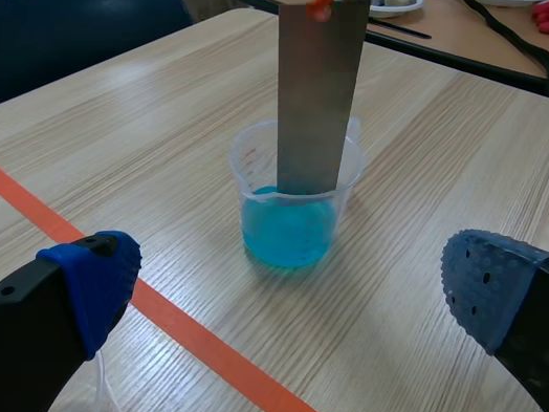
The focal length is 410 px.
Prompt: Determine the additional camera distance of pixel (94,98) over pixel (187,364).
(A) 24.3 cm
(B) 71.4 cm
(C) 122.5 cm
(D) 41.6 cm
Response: A

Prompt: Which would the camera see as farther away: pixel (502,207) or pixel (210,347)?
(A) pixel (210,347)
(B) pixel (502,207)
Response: B

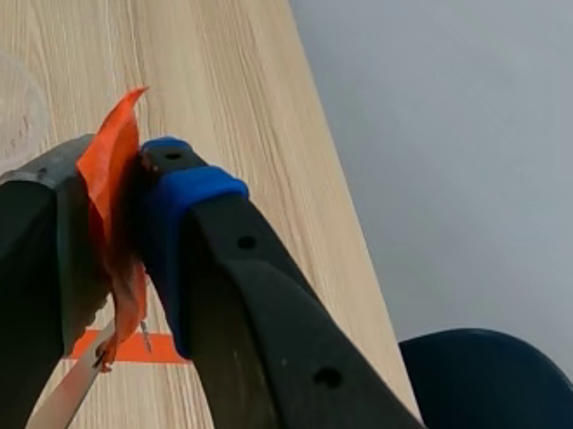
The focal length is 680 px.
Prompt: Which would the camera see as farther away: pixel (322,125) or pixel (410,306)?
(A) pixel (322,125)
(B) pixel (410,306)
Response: B

